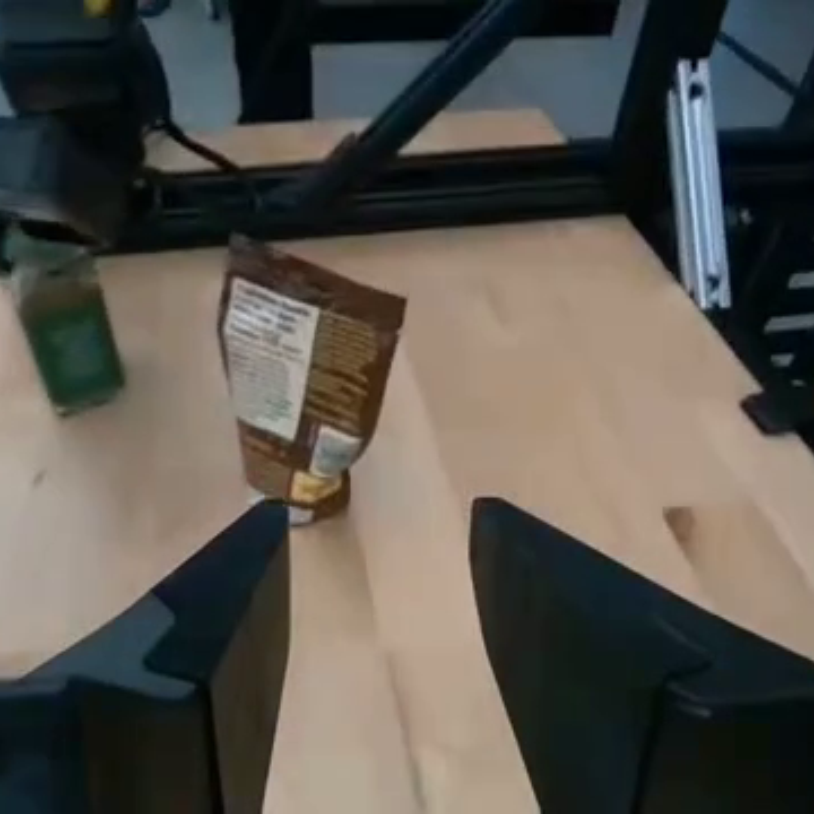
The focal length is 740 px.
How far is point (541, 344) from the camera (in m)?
0.422
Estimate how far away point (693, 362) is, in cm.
40.9
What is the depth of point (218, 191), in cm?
50.7
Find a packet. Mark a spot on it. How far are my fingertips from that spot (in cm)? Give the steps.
Where the fingertips would meet: pixel (374, 543), depth ≈ 11.0 cm
Packet: pixel (308, 324), depth ≈ 28.4 cm
Ahead = object depth − fingertip depth = 28.4 − 11.0 = 17.4 cm
Right of the fingertips ≈ -0.9 cm
Down from the fingertips ≈ -5.4 cm
Total distance = √(ahead² + right² + down²) = √(17.4² + (-0.9)² + (-5.4)²) = 18.2 cm
